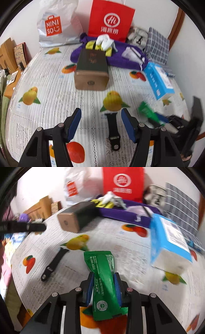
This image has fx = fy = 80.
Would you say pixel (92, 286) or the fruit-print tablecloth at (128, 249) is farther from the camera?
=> The fruit-print tablecloth at (128, 249)
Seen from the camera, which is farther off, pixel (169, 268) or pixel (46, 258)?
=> Pixel (46, 258)
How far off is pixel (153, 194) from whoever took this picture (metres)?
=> 0.273 m
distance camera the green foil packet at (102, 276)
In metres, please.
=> 0.112 m
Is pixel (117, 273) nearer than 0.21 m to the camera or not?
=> Yep
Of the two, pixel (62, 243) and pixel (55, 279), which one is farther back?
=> Pixel (62, 243)
